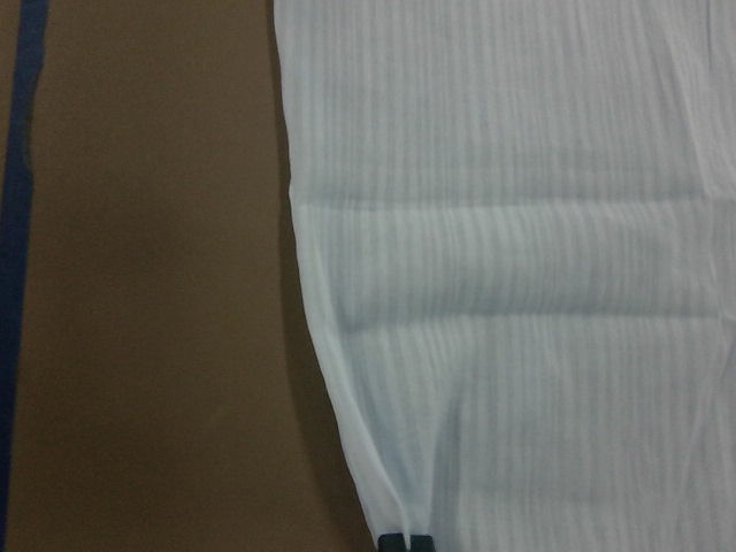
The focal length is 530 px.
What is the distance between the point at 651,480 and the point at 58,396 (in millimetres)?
189

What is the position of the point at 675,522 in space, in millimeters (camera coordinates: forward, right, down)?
(169, 98, 78)

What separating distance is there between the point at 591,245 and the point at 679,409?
6.1cm

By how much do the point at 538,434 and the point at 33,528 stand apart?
0.156 m

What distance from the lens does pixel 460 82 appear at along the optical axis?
0.639 feet

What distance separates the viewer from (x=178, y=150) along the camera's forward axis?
0.183 m

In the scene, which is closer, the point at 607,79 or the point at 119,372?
the point at 119,372

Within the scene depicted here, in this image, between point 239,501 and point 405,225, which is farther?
point 405,225

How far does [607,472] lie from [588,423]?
16 mm

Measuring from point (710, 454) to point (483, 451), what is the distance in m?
0.076

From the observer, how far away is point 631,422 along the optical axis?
17.5 centimetres

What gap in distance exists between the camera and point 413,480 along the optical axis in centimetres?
16.6

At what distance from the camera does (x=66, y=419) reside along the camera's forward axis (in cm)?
16.3

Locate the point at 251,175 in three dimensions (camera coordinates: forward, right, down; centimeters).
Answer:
(18.3, -4.0, -3.5)

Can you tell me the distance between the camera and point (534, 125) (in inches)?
7.61

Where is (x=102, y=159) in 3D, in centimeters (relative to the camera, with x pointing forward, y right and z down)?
(18.1, -9.0, -4.1)

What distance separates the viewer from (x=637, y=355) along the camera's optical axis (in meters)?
0.179

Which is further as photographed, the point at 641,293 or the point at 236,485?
the point at 641,293

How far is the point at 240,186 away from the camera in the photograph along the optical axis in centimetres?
18.2

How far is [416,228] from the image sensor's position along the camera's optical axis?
18.2cm

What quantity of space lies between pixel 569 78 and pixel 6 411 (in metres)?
0.221
